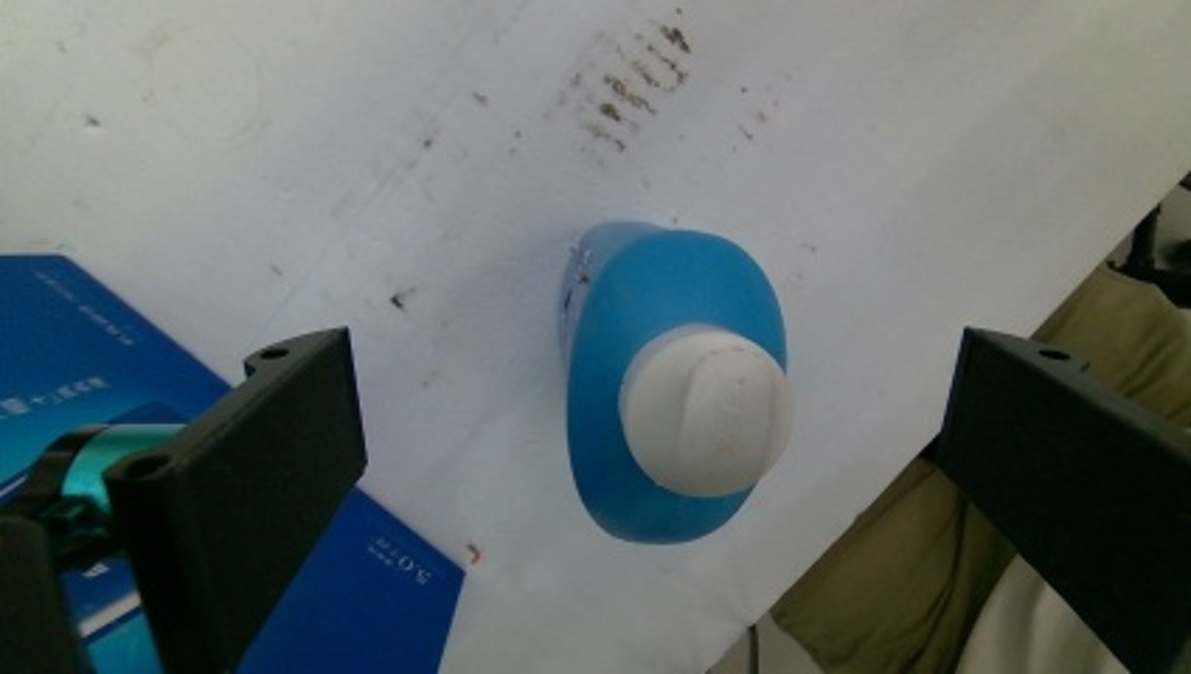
Width across the white cap at (706, 388), please. Roughly is fine. Don't use digits.
Three centimetres
Depth estimate for the white cap at (706, 388), please. Roughly is fine. Don't use digits.
Eleven centimetres
